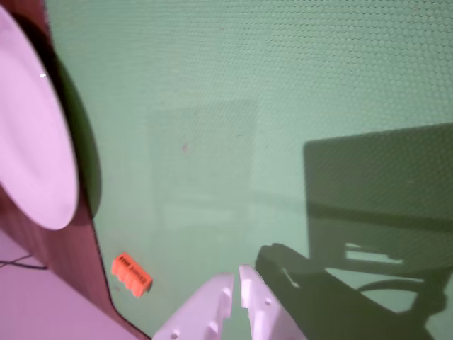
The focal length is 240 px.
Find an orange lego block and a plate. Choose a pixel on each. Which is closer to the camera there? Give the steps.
Orange lego block: at (129, 273), depth ≈ 20.8 cm
Plate: at (38, 168), depth ≈ 25.4 cm
Comparison: 20.8 < 25.4
Answer: orange lego block
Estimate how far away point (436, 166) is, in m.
0.077
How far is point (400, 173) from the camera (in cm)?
8.3
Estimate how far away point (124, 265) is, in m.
0.212
